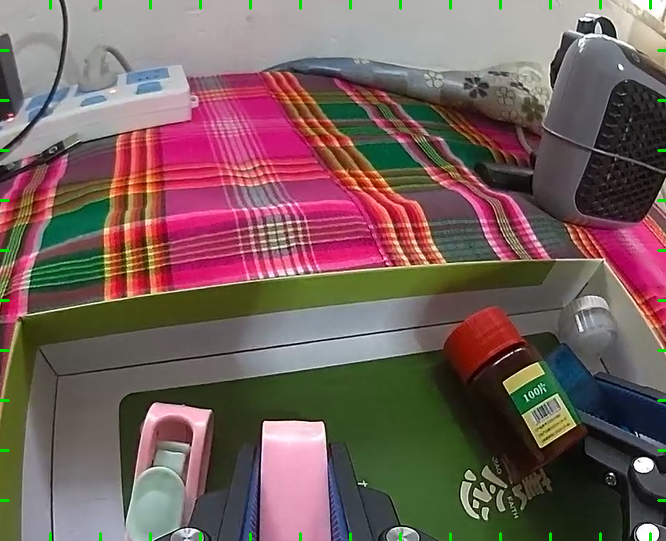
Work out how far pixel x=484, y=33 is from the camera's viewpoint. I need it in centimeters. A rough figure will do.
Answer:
43 cm.
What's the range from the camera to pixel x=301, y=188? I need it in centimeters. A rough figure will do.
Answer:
23 cm.
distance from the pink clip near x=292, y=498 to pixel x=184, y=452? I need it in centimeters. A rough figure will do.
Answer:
3 cm.
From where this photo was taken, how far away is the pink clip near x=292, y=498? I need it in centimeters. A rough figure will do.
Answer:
9 cm.
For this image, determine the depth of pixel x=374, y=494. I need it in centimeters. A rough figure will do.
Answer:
9 cm.
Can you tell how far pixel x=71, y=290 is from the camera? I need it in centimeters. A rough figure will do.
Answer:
16 cm.
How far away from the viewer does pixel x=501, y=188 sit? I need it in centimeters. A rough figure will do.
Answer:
28 cm.
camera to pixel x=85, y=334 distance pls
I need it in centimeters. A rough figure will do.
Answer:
12 cm.
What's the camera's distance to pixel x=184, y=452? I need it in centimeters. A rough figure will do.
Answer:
10 cm.
